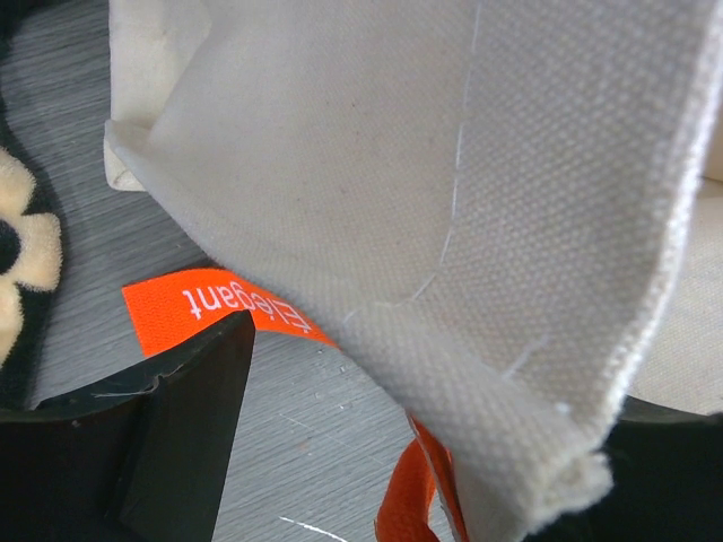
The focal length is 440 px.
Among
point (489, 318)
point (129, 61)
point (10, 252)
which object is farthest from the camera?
point (129, 61)

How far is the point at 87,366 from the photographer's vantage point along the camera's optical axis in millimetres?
228

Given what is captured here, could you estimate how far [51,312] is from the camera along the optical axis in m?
0.220

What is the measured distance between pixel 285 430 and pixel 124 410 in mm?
192

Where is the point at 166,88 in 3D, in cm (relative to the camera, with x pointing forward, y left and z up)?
(21.1, 9.4, 8.9)

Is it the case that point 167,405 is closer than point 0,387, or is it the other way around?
point 167,405

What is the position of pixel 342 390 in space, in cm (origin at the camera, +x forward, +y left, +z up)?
(25.5, 1.1, -6.8)

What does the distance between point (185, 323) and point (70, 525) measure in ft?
0.536

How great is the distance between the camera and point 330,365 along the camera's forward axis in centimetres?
25.3

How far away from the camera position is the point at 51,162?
8.54 inches

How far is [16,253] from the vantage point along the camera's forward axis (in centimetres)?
19.0

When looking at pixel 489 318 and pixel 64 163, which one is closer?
pixel 489 318

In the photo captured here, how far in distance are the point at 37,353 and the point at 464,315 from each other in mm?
237

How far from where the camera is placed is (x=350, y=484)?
261 mm

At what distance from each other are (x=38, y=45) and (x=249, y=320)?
0.186 m

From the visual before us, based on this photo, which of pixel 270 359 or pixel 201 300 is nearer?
pixel 201 300

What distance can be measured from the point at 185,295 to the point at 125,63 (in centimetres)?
11.6

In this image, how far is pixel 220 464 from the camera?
0.118 m

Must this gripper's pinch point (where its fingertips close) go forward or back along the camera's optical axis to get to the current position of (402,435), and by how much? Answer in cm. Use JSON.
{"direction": "forward", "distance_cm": 11.6}

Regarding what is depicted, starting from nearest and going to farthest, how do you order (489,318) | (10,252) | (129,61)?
(489,318), (10,252), (129,61)

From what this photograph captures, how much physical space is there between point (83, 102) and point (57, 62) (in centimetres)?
2.1

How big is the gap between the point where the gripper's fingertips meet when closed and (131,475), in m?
0.087

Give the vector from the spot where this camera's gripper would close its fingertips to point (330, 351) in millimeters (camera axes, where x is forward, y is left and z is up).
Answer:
(102, 15, -28)

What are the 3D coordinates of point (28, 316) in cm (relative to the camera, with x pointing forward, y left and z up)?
(20.3, 15.4, -2.0)

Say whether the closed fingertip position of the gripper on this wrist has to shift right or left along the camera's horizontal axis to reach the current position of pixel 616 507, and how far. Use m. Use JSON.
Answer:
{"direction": "right", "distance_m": 0.038}

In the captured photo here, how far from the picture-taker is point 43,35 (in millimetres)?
212

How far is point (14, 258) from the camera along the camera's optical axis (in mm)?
190
